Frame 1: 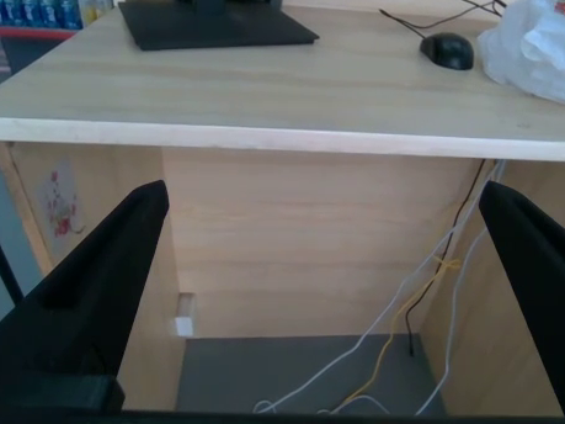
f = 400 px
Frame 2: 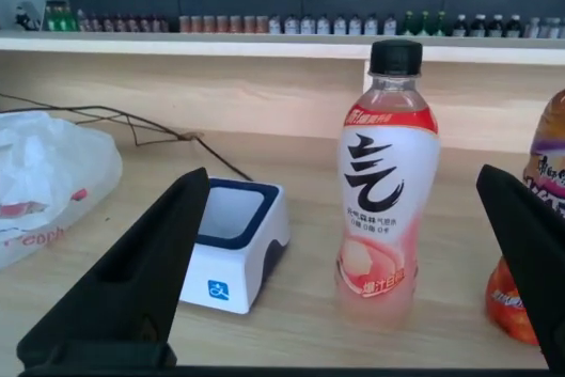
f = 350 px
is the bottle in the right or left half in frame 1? left
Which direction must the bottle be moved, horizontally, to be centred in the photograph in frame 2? left
